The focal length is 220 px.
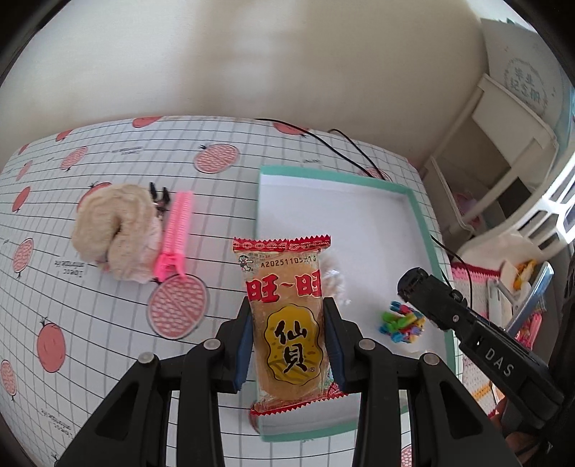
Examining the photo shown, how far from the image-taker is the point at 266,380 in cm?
9.5

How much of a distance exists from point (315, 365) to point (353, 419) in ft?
0.480

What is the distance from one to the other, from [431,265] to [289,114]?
0.395 meters

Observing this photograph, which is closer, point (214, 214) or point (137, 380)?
point (137, 380)

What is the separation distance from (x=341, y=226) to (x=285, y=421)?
0.231 m

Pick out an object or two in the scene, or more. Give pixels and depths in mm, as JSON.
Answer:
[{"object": "cotton swab bag", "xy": [334, 280], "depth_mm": 205}, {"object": "beige knitted cloth", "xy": [115, 230], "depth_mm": 151}]

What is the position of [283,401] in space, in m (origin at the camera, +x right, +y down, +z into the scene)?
(-0.002, 0.078, 0.092)

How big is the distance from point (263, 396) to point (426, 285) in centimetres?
15.4

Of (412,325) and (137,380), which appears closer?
(137,380)

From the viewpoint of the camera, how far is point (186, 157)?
0.286 meters

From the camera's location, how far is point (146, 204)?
0.170 metres

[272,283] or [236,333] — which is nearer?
[236,333]

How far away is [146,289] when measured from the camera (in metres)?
0.194

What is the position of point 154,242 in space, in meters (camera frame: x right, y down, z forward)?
(-0.132, -0.005, 0.192)

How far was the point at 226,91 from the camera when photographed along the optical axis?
0.359 meters

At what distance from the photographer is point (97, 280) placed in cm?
18.2

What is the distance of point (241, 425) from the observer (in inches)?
6.01

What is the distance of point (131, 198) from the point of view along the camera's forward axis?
0.522 feet
